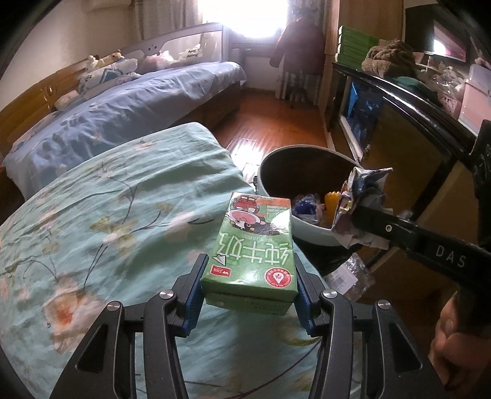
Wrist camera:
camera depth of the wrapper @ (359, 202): 13 cm
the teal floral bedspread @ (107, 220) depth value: 18 cm
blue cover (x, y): (122, 101)
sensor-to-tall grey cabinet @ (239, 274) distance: No tall grey cabinet visible
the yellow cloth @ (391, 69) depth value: No yellow cloth visible
